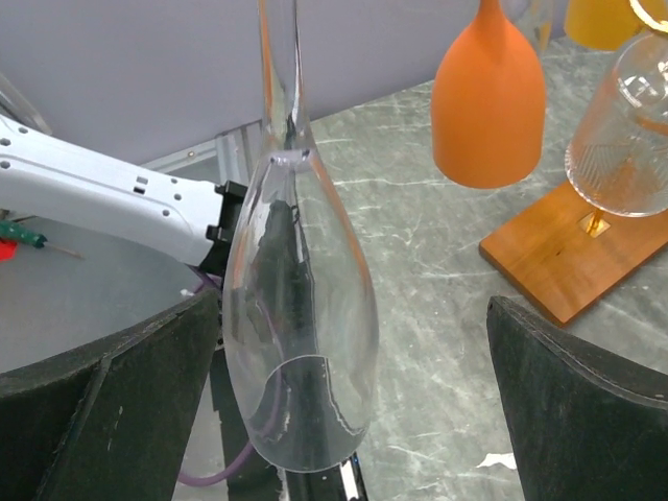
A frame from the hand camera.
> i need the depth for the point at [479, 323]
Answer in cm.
About 45.3 cm
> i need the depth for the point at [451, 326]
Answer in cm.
About 45.8 cm
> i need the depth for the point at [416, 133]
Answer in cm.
About 61.4 cm
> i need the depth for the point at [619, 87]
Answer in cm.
About 20.0 cm
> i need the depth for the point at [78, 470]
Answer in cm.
About 8.3 cm
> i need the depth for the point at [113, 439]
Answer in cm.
About 9.3 cm
